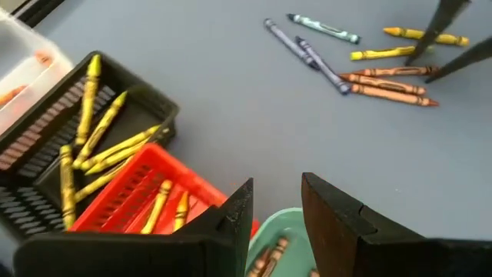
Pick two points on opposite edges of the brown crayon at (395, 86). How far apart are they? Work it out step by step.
Real size ≈ 9.0 cm
Edges: (340, 76), (426, 92)
Apparent size = √((426 - 340)² + (92 - 76)²) = 87 px
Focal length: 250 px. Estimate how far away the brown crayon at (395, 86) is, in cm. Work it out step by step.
Depth = focal length × real size / apparent size = 250 × 9.0 / 87 = 25.9 cm
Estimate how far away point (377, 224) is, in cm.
6.3
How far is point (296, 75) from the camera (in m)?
0.28
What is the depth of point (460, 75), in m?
0.27
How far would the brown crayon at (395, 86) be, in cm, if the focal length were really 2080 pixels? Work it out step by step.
Depth = focal length × real size / apparent size = 2080 × 9.0 / 87 = 215.2 cm
